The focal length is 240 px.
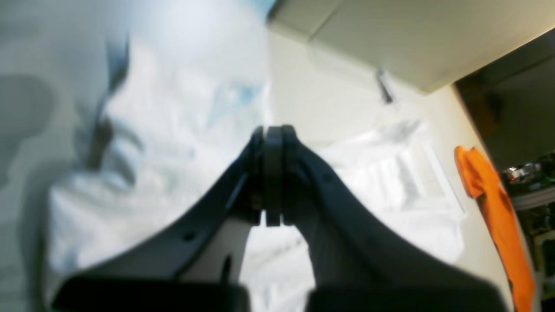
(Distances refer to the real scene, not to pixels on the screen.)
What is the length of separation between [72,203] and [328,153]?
1.031ft

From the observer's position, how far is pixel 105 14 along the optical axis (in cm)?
23.5

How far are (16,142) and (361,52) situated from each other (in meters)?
0.547

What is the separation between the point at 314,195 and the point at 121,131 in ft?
0.678

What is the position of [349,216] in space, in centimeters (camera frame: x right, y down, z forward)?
(2.0, 1.6, 6.5)

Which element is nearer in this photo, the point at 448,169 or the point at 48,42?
the point at 48,42

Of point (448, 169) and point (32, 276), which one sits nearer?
point (32, 276)

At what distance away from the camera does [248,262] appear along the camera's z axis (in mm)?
245

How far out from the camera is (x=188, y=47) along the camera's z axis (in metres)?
0.283

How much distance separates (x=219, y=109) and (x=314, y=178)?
226 millimetres

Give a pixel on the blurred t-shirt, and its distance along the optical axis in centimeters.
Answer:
[164, 142], 23.3 centimeters

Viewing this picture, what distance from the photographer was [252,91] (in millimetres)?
324

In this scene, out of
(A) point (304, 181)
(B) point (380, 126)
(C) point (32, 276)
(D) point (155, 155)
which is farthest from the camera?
(B) point (380, 126)

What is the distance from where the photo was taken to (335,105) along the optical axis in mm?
437

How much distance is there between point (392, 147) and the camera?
0.517 meters

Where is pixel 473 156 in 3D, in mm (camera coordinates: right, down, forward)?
(640, 0, 774)

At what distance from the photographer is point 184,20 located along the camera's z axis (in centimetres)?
29.1

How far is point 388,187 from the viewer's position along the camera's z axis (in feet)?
1.475
